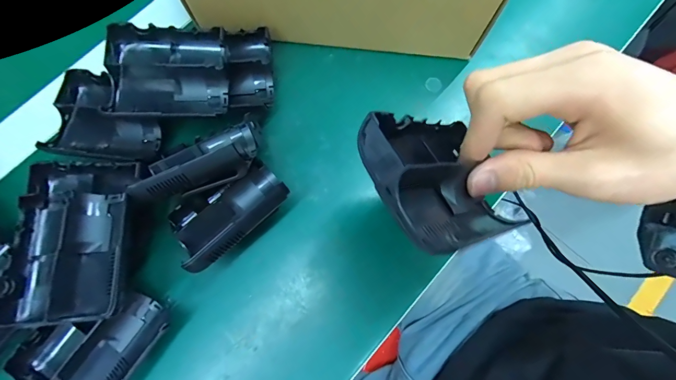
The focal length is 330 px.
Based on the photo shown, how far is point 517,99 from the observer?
145mm

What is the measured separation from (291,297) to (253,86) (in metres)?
0.166

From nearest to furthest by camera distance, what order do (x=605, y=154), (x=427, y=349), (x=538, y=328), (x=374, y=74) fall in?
(x=605, y=154)
(x=374, y=74)
(x=538, y=328)
(x=427, y=349)

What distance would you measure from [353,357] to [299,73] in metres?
0.226

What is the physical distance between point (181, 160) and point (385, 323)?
0.614ft

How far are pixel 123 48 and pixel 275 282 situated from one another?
20.0 centimetres

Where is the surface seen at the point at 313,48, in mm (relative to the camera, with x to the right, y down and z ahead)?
(-22, -123, 290)

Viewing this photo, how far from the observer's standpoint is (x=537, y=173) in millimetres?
164

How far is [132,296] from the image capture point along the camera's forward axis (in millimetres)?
222

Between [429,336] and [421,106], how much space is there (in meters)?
0.291

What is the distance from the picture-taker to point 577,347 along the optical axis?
287 millimetres

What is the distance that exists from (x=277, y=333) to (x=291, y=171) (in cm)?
12.0

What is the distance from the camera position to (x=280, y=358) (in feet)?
0.760

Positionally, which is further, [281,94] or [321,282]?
[281,94]

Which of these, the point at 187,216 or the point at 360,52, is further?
the point at 360,52

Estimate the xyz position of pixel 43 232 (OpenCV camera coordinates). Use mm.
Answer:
(-190, 27, 215)

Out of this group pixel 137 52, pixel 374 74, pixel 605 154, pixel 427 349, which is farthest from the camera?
pixel 427 349

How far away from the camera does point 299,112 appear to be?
27.9cm

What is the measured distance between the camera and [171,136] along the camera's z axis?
26.1 centimetres

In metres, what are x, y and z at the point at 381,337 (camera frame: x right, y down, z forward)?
(0.030, 0.104, 0.234)

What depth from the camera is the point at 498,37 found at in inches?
11.51

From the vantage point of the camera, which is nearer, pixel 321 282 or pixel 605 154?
pixel 605 154

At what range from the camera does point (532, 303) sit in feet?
1.289
